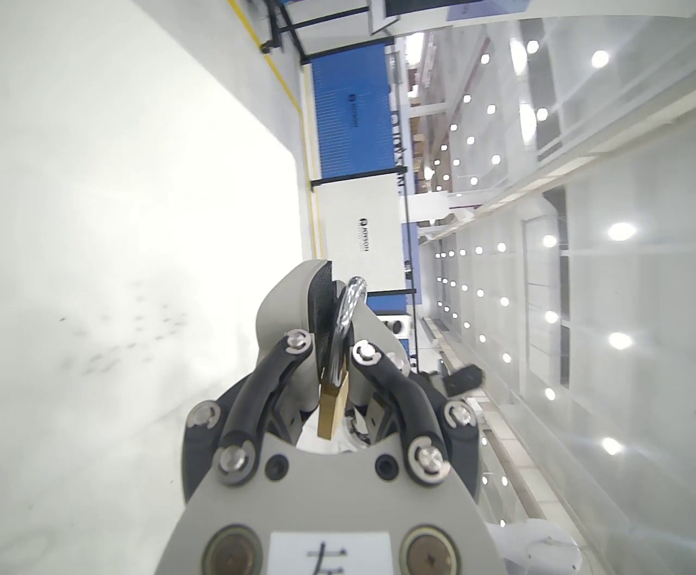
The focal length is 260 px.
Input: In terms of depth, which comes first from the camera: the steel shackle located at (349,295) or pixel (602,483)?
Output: steel shackle located at (349,295)
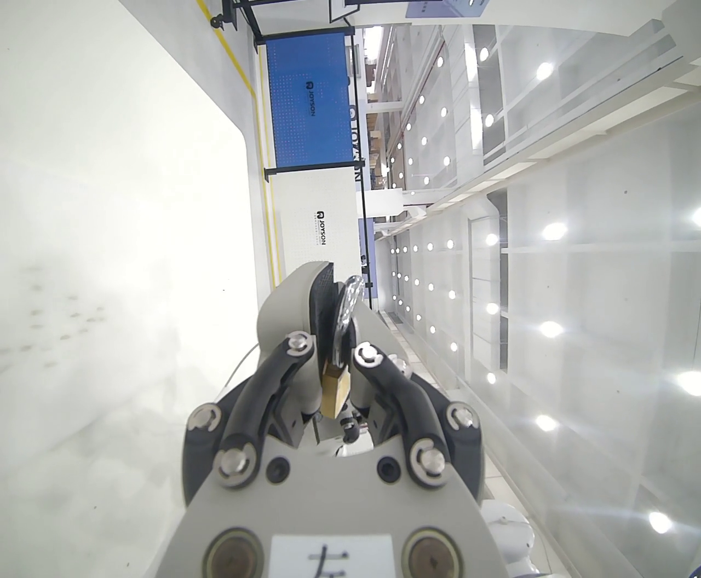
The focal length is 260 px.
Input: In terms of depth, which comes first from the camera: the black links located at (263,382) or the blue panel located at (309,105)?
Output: black links
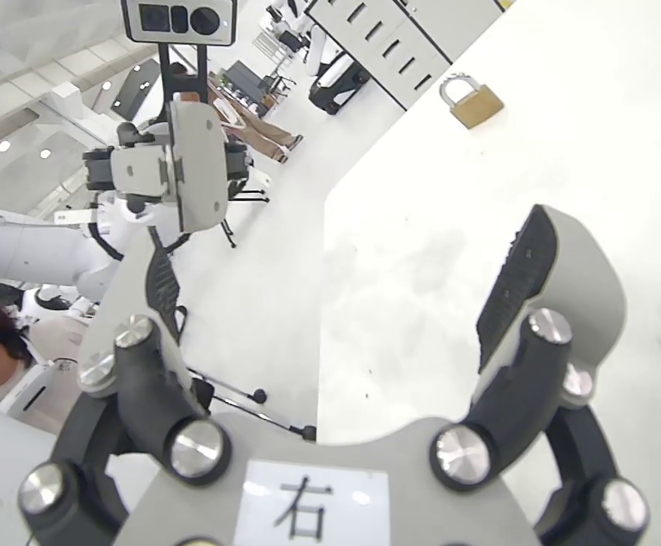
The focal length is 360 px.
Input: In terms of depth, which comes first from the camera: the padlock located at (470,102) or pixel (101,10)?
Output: padlock located at (470,102)
